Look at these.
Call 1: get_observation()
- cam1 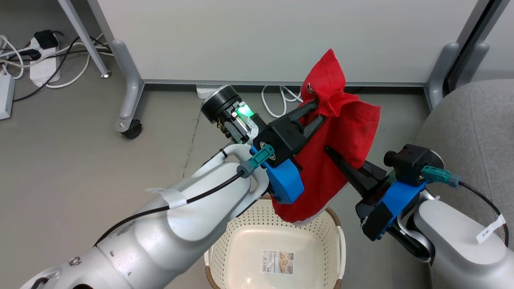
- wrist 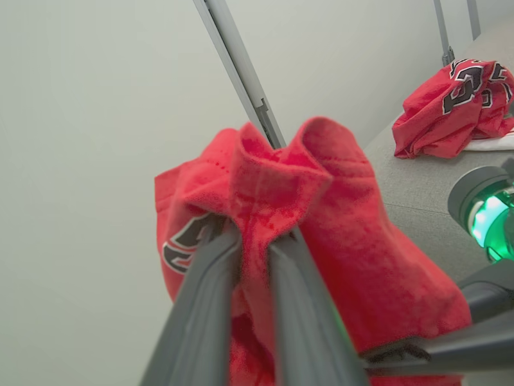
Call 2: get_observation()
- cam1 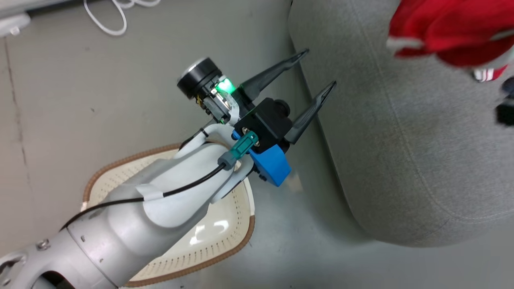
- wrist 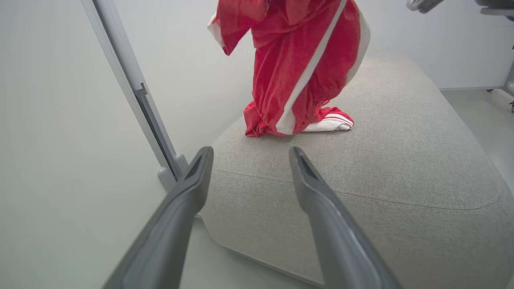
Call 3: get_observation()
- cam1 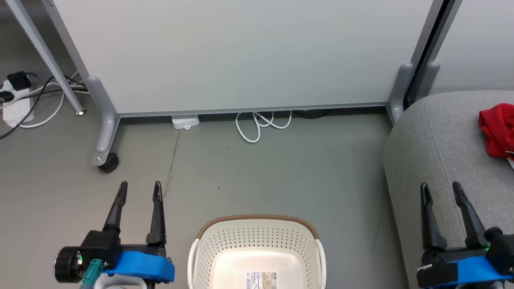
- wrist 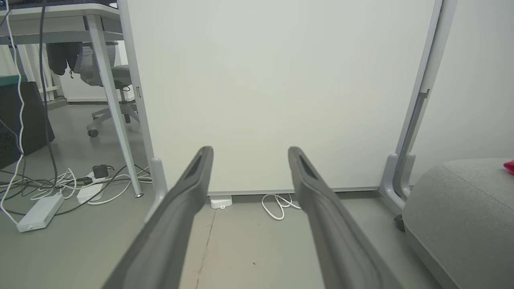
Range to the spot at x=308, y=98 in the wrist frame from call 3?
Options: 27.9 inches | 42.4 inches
27.9 inches
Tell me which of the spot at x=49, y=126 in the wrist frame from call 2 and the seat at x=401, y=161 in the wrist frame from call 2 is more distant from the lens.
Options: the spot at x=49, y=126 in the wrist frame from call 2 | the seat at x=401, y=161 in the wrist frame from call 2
the spot at x=49, y=126 in the wrist frame from call 2
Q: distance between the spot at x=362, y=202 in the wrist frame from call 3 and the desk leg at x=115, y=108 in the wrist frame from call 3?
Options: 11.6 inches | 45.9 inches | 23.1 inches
45.9 inches
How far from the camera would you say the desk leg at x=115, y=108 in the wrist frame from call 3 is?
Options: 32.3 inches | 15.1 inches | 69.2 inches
32.3 inches
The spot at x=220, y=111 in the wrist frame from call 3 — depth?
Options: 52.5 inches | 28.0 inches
28.0 inches
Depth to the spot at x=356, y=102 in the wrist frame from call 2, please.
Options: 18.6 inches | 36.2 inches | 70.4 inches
18.6 inches
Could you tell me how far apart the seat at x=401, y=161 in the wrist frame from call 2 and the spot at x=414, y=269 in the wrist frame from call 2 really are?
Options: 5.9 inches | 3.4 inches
5.9 inches
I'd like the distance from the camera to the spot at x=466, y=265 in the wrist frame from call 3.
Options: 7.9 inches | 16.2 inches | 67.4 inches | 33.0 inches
16.2 inches
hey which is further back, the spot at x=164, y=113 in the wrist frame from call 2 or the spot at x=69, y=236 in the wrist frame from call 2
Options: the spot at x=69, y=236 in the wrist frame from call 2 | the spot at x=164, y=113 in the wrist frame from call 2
the spot at x=164, y=113 in the wrist frame from call 2
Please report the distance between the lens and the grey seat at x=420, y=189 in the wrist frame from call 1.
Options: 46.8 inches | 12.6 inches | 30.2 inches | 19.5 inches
19.5 inches
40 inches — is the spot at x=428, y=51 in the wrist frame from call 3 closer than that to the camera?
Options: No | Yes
Yes
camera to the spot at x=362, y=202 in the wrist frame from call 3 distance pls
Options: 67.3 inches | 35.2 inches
35.2 inches
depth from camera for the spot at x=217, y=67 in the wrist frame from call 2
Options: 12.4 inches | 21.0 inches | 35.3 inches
35.3 inches
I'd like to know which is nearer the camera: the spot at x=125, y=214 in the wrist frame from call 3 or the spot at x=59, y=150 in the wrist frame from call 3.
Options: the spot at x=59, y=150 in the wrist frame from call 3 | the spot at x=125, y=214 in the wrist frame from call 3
the spot at x=125, y=214 in the wrist frame from call 3
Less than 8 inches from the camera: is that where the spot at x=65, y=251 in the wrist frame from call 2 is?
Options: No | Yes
No
